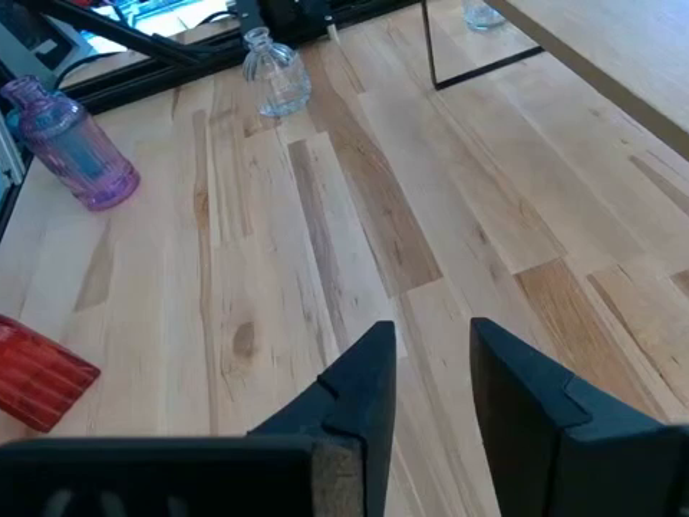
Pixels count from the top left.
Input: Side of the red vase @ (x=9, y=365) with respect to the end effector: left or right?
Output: left
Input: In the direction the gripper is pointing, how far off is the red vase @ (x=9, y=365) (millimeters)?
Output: 158
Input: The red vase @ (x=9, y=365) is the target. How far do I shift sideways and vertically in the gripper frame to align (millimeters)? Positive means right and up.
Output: -255, -113
